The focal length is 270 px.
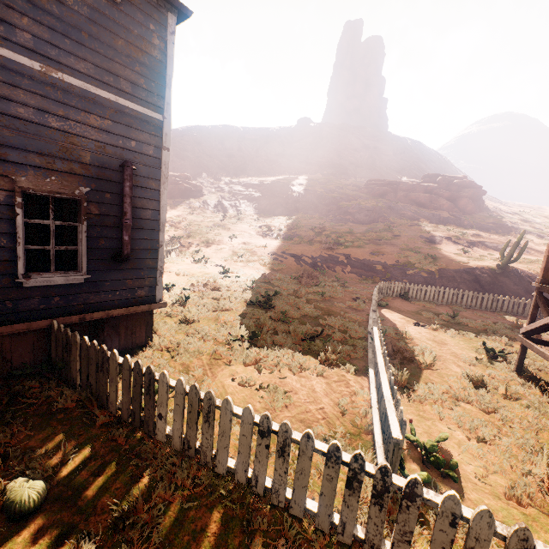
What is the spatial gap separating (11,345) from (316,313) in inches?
327

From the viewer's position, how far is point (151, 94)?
5488mm

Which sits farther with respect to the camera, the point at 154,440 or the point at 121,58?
the point at 121,58

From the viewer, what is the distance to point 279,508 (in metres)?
3.06

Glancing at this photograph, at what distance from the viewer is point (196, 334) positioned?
7.36m

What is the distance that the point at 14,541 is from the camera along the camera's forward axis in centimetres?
258

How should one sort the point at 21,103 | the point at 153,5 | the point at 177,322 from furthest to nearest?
the point at 177,322
the point at 153,5
the point at 21,103

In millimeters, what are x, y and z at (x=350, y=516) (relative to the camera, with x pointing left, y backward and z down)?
(-752, -2721, 2402)

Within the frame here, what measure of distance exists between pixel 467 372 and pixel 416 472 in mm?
3773

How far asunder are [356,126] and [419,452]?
77.5 m

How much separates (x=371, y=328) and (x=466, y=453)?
502 cm

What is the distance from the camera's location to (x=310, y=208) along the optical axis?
136 ft

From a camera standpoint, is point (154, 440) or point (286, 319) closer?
point (154, 440)

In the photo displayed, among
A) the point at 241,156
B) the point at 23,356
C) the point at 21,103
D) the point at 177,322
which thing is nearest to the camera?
the point at 21,103

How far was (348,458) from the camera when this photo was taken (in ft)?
9.02

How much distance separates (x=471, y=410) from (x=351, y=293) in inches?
399

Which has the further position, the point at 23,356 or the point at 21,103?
the point at 23,356

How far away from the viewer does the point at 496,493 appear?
360 centimetres

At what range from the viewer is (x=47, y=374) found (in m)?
4.73

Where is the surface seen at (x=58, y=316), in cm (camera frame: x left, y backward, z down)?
(389, -495, 75)

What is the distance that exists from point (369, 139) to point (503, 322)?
6574cm

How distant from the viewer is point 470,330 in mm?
10711

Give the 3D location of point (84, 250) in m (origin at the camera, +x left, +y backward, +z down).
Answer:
(3.49, -5.04, -0.45)
